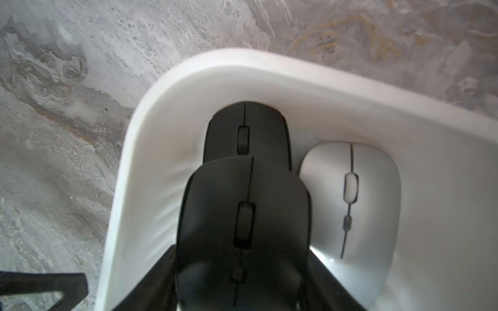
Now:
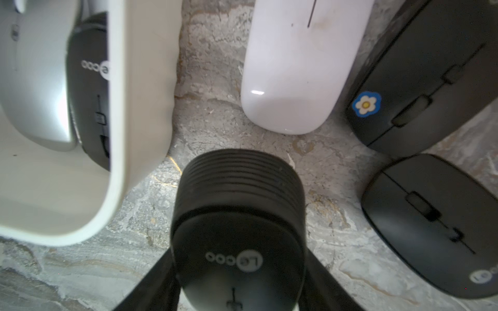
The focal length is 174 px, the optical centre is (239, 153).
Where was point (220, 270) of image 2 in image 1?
moved
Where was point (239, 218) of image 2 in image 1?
moved
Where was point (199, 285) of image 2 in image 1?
moved
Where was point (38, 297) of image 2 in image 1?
out of view
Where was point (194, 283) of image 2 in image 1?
moved
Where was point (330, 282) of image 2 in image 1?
on the gripper
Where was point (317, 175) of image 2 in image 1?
out of view
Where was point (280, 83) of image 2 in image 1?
out of view
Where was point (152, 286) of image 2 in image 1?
on the gripper
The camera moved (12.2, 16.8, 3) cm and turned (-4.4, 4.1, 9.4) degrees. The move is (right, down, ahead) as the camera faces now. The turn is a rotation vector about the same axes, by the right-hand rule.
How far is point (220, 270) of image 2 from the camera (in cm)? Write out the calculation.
In image 1: it moved, so can't triangulate
Depth by eye: about 6.5 cm
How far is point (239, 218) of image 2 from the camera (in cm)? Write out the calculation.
In image 1: it moved, so can't triangulate
Depth by eye: about 5.9 cm
